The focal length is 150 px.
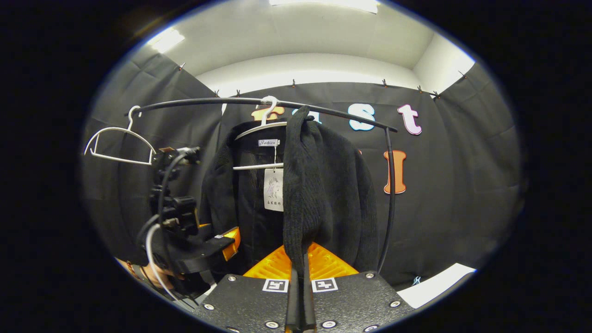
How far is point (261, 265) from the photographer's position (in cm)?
8.7

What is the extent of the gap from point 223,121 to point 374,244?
1424mm

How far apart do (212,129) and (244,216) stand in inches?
43.34

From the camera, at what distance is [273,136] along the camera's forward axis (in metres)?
0.321

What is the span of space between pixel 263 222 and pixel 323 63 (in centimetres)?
182.5

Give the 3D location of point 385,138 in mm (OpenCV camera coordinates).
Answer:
(603, -240, 865)

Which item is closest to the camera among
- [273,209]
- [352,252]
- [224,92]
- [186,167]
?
[352,252]

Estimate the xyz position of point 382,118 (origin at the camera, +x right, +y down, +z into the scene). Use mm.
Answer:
(609, -417, 879)

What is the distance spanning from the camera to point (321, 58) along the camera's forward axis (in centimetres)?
127.9

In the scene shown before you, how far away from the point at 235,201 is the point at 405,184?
3.231 feet

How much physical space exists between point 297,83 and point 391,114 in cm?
85.9

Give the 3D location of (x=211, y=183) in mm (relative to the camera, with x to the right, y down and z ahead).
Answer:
(-198, 35, 300)

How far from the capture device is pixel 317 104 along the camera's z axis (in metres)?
1.011

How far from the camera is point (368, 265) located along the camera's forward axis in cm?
17.6

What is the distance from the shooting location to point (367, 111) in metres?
0.910

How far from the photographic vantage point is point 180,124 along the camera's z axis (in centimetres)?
76.7

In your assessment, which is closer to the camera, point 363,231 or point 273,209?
point 363,231

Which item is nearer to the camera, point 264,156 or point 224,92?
point 264,156

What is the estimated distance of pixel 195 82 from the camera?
2.599 feet

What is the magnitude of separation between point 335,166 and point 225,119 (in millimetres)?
1284

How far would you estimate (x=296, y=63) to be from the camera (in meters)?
1.333

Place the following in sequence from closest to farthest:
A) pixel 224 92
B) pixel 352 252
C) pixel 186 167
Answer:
pixel 352 252 < pixel 186 167 < pixel 224 92

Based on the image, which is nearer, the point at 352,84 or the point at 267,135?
the point at 267,135
